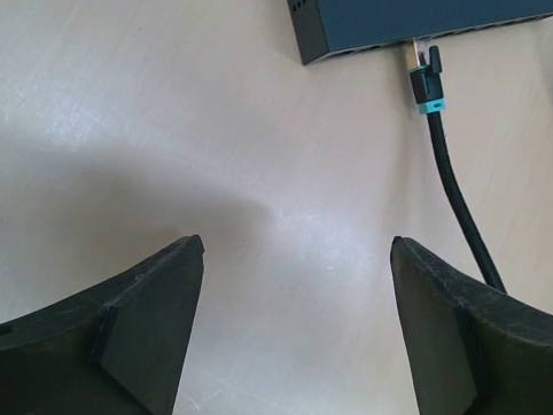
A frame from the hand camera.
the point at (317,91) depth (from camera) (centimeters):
19.8
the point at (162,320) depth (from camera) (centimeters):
11.4
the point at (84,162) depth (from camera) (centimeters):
16.8
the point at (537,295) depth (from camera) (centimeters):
25.8
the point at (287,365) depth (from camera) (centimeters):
20.2
